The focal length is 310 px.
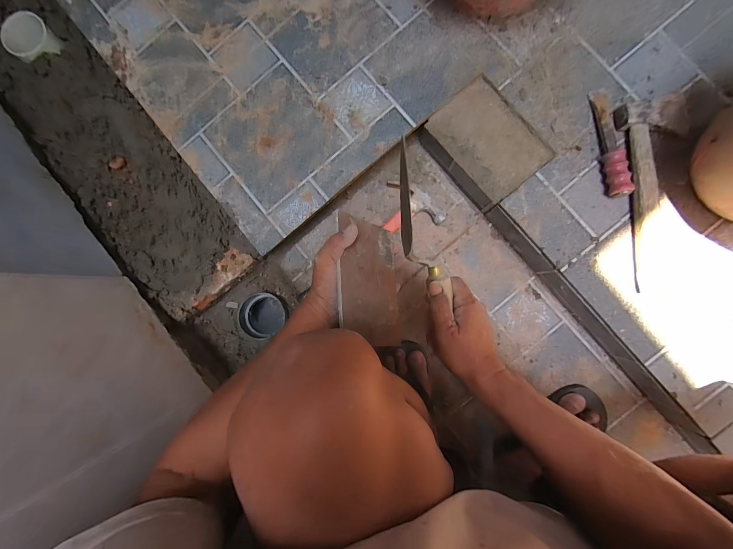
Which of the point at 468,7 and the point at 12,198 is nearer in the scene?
the point at 12,198

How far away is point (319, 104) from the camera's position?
0.562 meters

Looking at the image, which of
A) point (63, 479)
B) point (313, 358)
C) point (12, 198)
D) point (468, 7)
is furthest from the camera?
point (468, 7)

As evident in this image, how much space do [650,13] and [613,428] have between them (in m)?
0.727

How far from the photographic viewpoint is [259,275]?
652 millimetres

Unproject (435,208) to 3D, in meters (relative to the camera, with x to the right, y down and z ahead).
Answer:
(0.132, -0.126, 0.594)

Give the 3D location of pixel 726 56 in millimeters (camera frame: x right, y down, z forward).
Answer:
(601, -364, 519)

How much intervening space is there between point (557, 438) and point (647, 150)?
0.473 meters

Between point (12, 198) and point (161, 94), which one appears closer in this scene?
point (12, 198)

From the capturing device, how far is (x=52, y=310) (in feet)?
1.314

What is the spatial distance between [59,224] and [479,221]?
733mm

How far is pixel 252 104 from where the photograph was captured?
0.573 m

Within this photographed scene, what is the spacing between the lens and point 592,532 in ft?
0.856

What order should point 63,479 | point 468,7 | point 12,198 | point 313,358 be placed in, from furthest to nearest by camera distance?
point 468,7, point 12,198, point 63,479, point 313,358

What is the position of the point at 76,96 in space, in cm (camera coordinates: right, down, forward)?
(-59.0, -36.2, 63.3)

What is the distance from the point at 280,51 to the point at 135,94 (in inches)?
11.51

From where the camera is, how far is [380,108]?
0.554 metres

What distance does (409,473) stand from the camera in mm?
243

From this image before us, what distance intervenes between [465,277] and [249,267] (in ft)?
1.384

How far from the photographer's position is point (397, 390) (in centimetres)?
28.5

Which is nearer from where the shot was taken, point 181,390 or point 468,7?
point 181,390

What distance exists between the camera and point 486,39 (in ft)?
1.791

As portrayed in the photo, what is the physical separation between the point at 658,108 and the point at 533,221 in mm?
256
